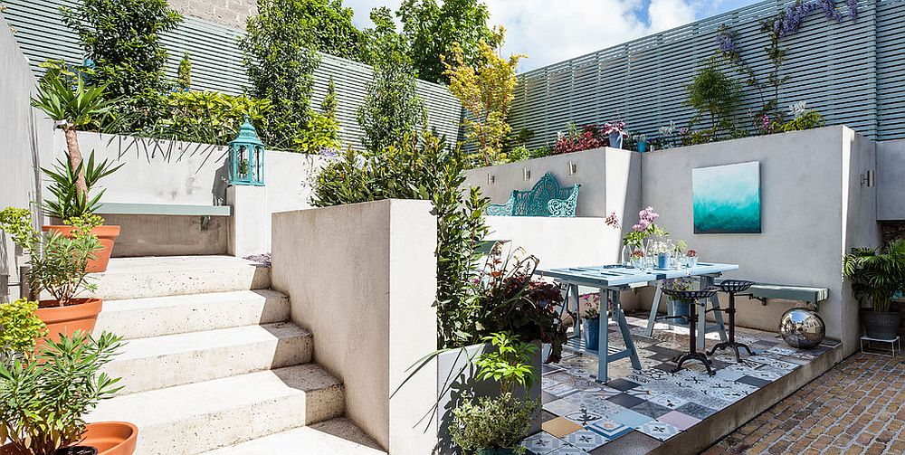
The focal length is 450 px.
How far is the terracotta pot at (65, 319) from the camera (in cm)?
234.2
